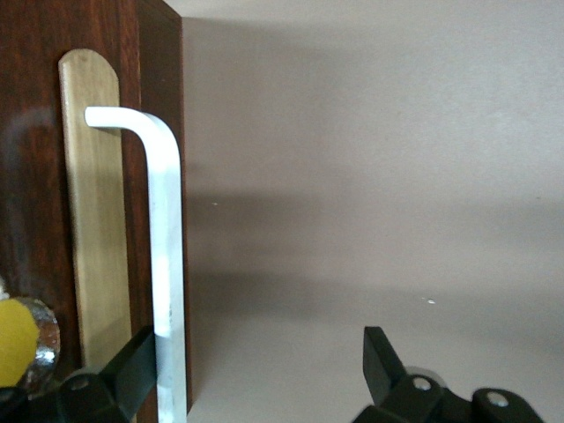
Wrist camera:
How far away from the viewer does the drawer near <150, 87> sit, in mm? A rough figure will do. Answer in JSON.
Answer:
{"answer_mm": 216}
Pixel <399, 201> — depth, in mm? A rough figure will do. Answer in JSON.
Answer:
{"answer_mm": 260}
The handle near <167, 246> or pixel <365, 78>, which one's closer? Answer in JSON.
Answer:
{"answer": "handle near <167, 246>"}
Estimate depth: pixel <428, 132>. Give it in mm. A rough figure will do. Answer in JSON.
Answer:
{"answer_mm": 249}
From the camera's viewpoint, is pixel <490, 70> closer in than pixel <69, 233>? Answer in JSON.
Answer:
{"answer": false}
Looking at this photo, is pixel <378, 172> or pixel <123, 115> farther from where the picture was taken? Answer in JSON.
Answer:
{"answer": "pixel <378, 172>"}
